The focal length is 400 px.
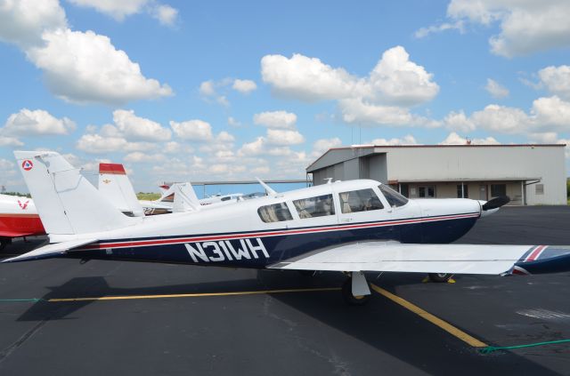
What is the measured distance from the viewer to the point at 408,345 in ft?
15.9

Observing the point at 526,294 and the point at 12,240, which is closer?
the point at 526,294

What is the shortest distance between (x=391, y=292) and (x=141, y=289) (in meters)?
4.83

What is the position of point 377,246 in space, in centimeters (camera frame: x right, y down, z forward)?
(156, 99, 684)

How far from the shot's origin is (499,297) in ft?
22.6

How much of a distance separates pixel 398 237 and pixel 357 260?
1754 mm

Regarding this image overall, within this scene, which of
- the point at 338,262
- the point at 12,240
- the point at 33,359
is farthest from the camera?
the point at 12,240

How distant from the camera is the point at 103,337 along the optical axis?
5309mm

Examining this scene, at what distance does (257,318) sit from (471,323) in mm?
2993

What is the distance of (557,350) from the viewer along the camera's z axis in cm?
454

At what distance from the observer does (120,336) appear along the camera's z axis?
5.32 metres

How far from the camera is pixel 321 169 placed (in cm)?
5700

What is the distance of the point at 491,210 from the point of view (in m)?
8.05

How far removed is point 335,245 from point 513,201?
39.2 meters

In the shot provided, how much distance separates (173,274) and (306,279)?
326cm

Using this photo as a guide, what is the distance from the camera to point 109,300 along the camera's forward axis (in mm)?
7246

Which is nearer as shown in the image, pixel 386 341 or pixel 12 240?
pixel 386 341

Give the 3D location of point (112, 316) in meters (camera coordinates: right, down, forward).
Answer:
(-2.64, 1.98, 6.20)

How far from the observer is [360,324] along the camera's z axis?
5680 mm

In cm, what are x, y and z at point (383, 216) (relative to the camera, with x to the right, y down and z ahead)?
(178, 52, 732)

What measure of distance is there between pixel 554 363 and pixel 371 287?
3.70 metres

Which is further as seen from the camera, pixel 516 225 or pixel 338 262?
pixel 516 225

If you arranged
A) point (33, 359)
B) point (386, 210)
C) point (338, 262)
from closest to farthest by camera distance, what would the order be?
point (33, 359)
point (338, 262)
point (386, 210)
